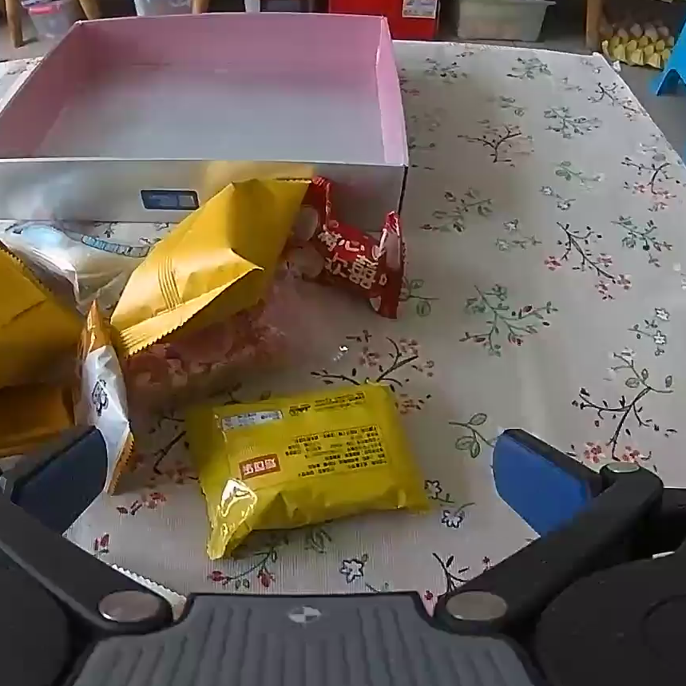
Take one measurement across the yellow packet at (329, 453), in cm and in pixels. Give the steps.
Real size ≈ 8.2 cm
Edges: (200, 484), (404, 436)
Apparent size = √((404 - 200)² + (484 - 436)²) = 210 px
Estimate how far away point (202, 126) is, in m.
0.396
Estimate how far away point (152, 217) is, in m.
0.325
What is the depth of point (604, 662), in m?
0.040
